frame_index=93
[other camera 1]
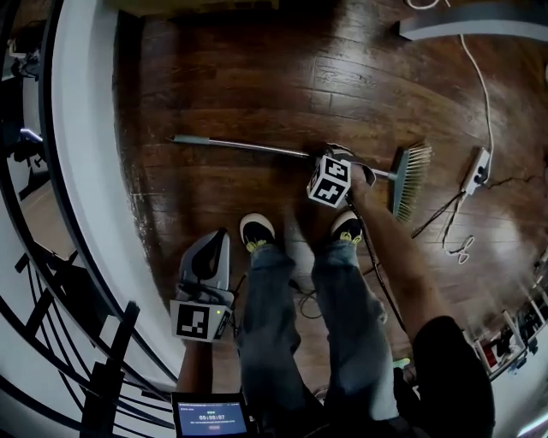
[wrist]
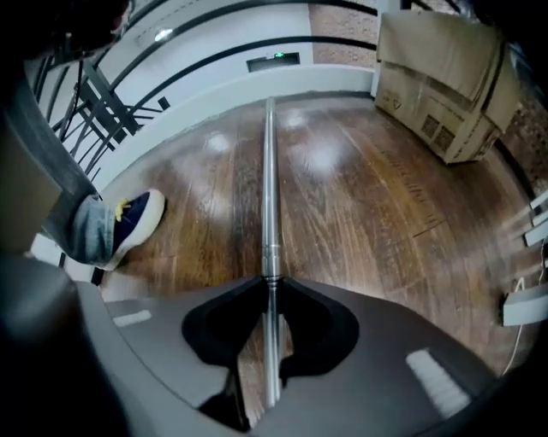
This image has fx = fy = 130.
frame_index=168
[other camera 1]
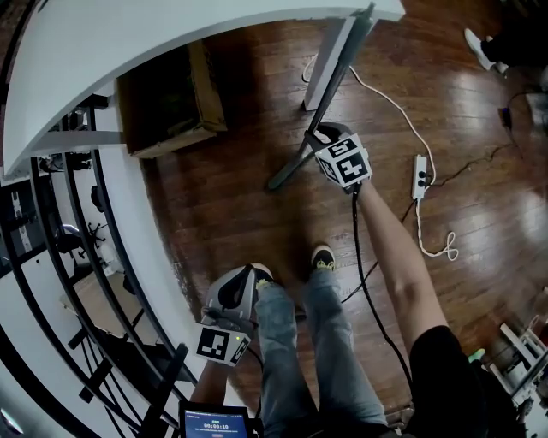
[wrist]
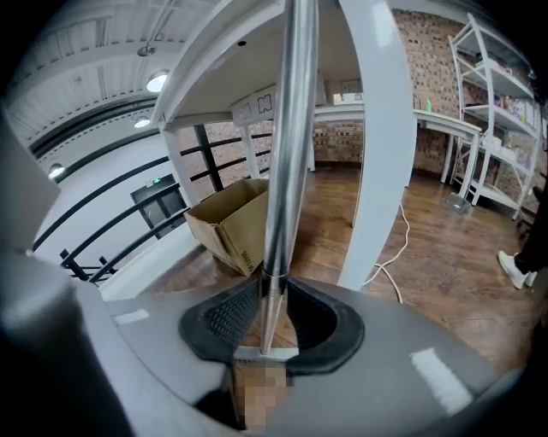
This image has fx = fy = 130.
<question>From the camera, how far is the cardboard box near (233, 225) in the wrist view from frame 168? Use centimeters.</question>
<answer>~42.2 cm</answer>
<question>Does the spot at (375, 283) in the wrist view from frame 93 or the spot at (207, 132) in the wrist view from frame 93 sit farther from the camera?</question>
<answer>The spot at (207, 132) in the wrist view from frame 93</answer>
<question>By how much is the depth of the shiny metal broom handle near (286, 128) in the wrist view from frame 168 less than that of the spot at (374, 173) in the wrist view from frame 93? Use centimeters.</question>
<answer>10.6 cm</answer>
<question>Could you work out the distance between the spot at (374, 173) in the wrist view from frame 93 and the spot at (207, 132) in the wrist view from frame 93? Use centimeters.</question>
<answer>~47.7 cm</answer>
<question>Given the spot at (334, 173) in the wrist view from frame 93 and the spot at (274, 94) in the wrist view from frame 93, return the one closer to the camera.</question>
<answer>The spot at (334, 173) in the wrist view from frame 93</answer>
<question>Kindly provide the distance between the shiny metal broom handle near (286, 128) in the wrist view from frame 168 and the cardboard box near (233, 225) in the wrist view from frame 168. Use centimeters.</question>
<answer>~39.9 cm</answer>
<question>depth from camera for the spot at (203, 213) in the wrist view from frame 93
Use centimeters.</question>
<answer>~19.1 cm</answer>
